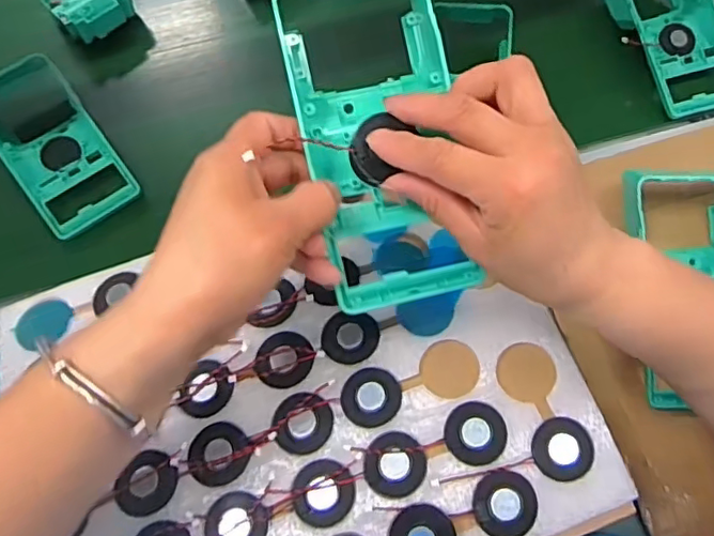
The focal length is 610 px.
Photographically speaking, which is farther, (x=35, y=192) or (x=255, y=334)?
(x=35, y=192)

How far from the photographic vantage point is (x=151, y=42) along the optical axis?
693mm

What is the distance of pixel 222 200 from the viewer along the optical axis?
0.265 meters

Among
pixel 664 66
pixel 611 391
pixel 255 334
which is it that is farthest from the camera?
pixel 664 66

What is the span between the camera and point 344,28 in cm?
63.3

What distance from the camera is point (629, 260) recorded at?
0.287 meters

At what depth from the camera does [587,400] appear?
34.0 centimetres

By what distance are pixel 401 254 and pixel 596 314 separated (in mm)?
141

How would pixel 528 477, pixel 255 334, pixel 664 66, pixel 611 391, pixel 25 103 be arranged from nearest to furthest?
pixel 528 477, pixel 255 334, pixel 611 391, pixel 664 66, pixel 25 103

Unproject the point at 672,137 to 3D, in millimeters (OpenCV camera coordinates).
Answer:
(282, -116, 510)

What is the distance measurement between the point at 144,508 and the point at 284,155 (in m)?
0.206

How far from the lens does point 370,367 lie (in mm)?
362

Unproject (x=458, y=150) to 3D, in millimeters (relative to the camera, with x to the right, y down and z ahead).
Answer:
(45, -52, 261)

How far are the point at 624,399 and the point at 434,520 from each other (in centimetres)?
19.6

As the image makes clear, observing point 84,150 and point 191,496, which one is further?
point 84,150

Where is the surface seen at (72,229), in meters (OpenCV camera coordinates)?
(-0.251, -0.035, 0.572)

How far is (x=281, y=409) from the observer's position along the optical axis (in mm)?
358

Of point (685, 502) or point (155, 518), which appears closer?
point (155, 518)

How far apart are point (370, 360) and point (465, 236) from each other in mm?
114

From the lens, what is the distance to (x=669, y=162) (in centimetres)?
50.8

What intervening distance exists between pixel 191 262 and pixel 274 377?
0.450 feet

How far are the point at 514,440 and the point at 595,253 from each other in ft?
0.394

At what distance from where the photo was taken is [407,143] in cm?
27.7
